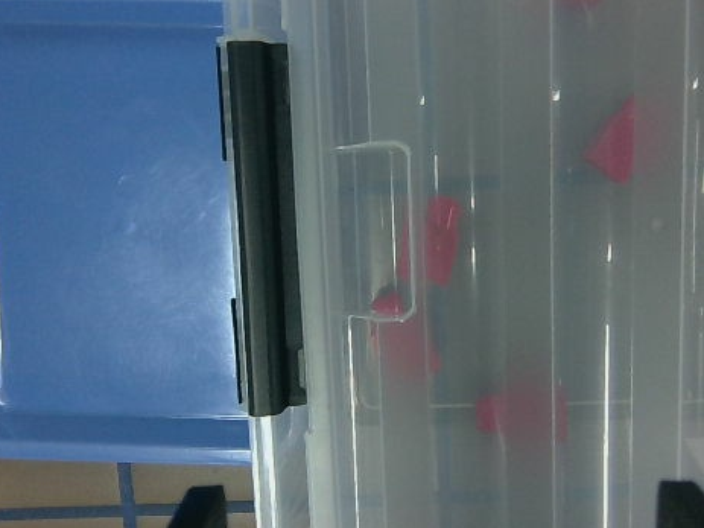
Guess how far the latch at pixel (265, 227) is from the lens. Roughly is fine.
0.33 m from the camera.
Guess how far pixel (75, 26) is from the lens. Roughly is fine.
0.49 m from the camera.
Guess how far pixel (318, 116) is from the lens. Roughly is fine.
0.32 m from the camera.
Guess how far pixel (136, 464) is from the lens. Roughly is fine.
0.54 m from the camera.
